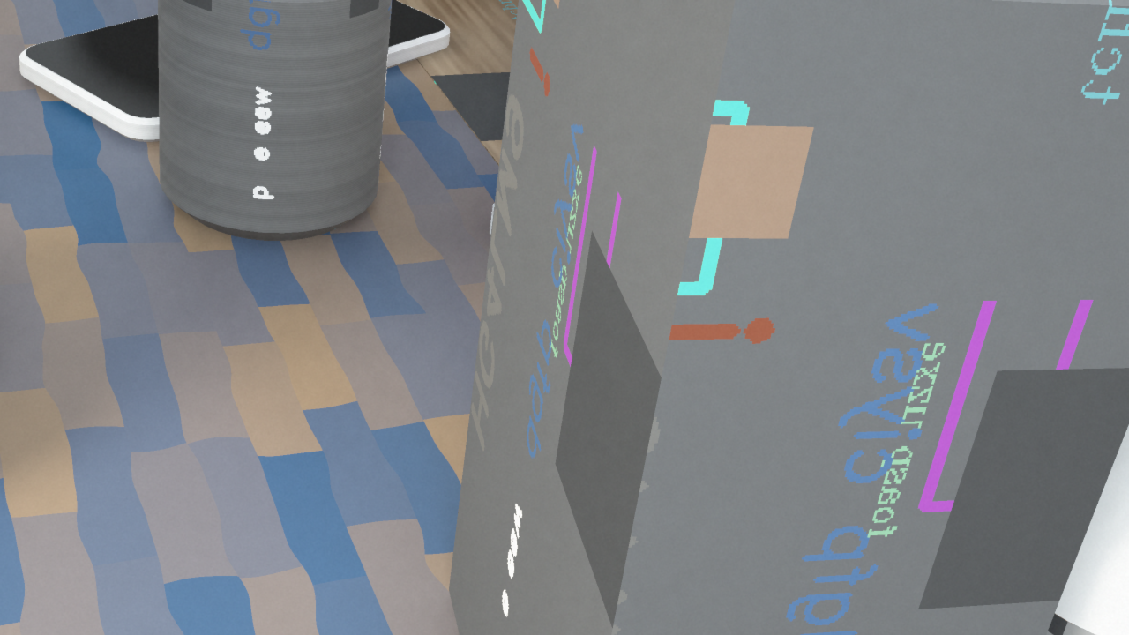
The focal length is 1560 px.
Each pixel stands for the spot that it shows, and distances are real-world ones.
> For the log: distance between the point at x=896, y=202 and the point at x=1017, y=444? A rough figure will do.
Around 0.05 m.
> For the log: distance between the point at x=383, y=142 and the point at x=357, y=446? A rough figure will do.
Around 0.17 m.
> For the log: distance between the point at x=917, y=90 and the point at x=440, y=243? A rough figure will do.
Around 0.29 m.
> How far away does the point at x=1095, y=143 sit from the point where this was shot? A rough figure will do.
Depth: 0.19 m.
